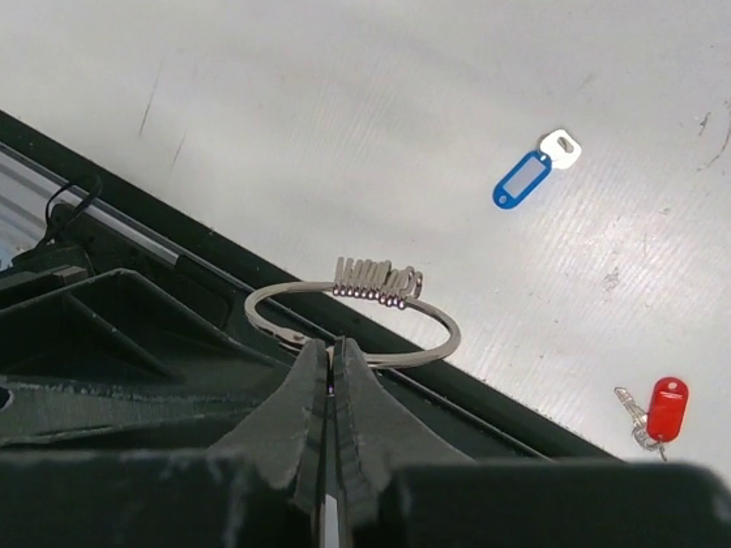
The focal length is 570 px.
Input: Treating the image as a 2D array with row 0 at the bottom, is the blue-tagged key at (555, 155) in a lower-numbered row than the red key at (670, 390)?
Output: no
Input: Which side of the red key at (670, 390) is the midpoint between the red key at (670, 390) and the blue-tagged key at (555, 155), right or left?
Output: left
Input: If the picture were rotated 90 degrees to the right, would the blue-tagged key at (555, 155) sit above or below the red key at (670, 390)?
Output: above
